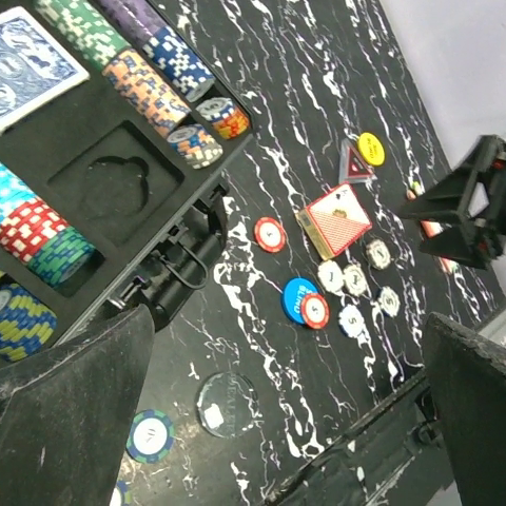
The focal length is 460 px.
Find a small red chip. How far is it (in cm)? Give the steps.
Location: (315, 308)
Edges: (315, 293), (315, 328)
Size in pixels = 328 - 293 = 35 px
Real size: about 3.8 cm
Depth = focal length * real size / size in pixels = 460 * 3.8 / 35 = 49.9 cm
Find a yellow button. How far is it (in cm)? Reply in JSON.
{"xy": [371, 148], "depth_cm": 66.0}
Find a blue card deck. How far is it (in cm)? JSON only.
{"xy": [1, 65], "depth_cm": 31.2}
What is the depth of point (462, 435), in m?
0.104
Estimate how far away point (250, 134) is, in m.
0.451
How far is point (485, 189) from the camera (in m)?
0.489
